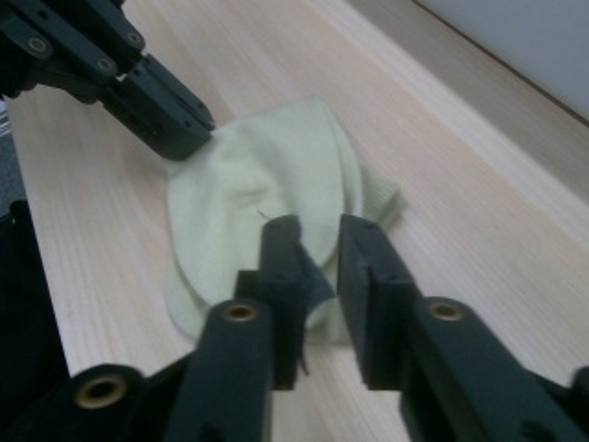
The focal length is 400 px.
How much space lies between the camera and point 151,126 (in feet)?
0.52

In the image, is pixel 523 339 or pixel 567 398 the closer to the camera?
pixel 567 398

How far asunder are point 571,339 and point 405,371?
105mm

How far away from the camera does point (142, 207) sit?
0.604ft

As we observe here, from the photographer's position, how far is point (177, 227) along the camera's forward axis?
0.16 m

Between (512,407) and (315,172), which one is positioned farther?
(315,172)

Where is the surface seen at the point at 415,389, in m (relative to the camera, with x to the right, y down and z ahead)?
(0.020, 0.028, 0.066)

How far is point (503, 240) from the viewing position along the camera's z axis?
0.16 m

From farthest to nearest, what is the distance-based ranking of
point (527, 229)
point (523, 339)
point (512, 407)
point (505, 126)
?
point (505, 126) > point (527, 229) > point (523, 339) > point (512, 407)

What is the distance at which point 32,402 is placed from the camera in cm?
23.2

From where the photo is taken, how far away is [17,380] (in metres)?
0.23

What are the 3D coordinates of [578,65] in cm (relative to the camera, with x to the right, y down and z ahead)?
(11.9, -6.5, 17.0)

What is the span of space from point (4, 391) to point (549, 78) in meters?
0.33

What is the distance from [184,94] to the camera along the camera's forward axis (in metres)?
0.17

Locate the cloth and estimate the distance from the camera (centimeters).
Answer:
(269,185), 16.2 centimeters

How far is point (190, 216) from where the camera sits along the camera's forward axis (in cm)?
16.4

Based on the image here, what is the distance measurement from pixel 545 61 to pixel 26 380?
32.4 cm

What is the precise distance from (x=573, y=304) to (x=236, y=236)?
125 millimetres
